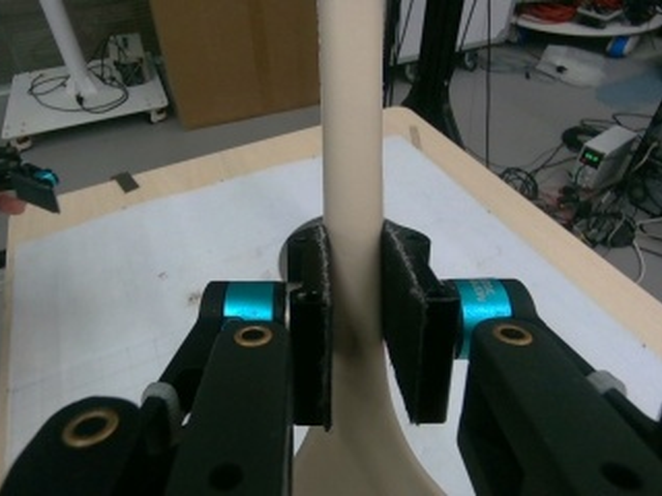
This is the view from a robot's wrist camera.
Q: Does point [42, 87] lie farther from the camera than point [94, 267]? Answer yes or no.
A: yes
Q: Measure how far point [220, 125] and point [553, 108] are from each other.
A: approx. 1.5 m
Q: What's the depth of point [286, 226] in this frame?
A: approx. 0.5 m
